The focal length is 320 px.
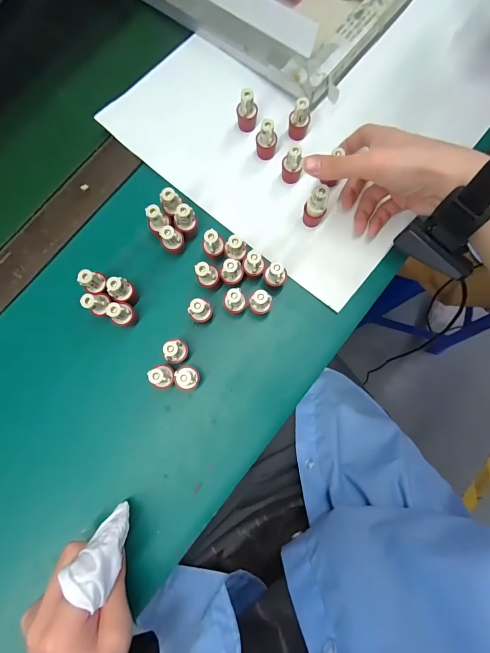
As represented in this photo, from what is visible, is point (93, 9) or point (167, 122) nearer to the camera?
point (167, 122)

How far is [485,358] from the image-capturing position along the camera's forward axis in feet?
3.39

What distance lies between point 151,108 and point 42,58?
0.19m

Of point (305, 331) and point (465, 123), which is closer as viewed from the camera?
point (305, 331)

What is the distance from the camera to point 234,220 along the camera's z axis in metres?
0.36

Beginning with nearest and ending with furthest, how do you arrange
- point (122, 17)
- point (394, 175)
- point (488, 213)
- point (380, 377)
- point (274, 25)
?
point (488, 213), point (394, 175), point (274, 25), point (122, 17), point (380, 377)

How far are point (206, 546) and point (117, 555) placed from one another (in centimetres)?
15.1

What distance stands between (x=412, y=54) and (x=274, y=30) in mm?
180

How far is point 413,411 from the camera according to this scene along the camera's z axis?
1099 millimetres

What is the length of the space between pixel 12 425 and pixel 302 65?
51.5cm

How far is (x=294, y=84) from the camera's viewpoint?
35.6cm

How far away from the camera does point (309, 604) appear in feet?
0.79

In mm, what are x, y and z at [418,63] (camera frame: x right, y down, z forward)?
(215, -326, 394)

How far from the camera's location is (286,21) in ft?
1.15

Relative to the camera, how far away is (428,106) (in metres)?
0.39

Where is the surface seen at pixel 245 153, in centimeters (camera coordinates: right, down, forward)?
(0.0, -20.3, 37.2)

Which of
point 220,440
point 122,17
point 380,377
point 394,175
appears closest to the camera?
point 394,175

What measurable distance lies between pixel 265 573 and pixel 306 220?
0.37 meters

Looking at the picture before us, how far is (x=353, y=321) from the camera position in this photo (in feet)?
1.09

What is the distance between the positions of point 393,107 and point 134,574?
23.02 inches

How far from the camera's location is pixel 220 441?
316 millimetres

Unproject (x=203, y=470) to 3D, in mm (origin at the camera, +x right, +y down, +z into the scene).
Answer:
(-41, 141, 311)

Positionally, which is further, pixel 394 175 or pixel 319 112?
pixel 319 112
